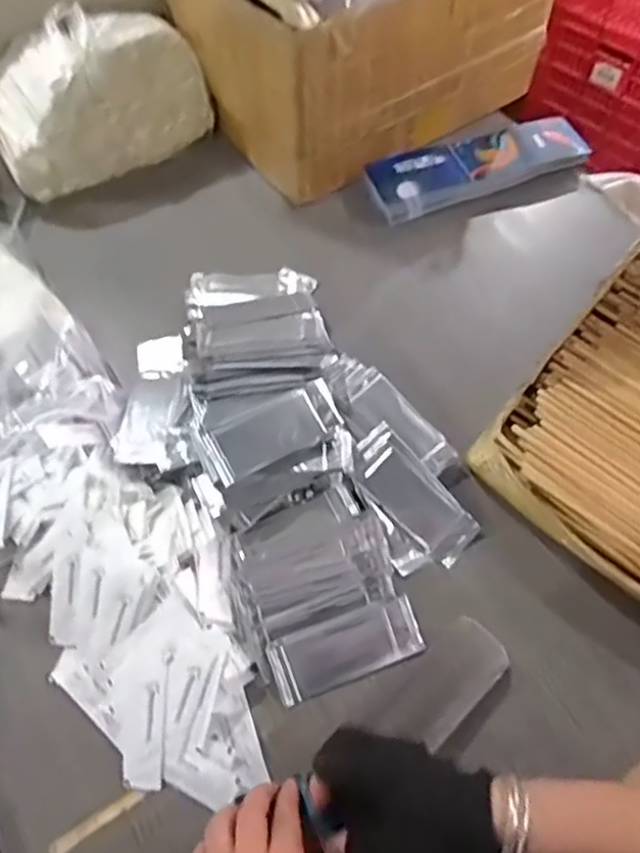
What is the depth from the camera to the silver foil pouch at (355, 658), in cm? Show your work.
Edge pixels: (272, 677), (416, 618)
Real size parallel to the image plane ≈ 13.0 cm
Apparent size = √((416 - 272)² + (677 - 618)²) = 156 px
Focal length ≈ 650 px
Depth = focal length · real size / apparent size = 650 · 13.0 / 156 = 54.2 cm
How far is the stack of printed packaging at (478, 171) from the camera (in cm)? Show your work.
Edge pixels: (371, 198), (577, 133)
Real size parallel to the image plane ≈ 27.3 cm
Apparent size = √((577 - 371)² + (198 - 133)²) = 216 px
Depth = focal length · real size / apparent size = 650 · 27.3 / 216 = 82.2 cm
